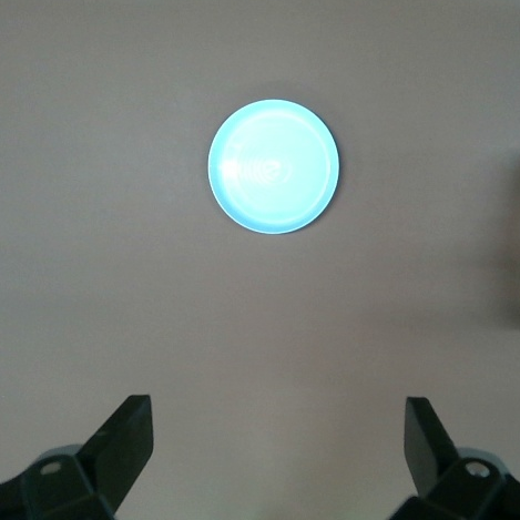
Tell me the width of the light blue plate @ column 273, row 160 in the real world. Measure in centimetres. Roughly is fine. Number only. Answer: 18
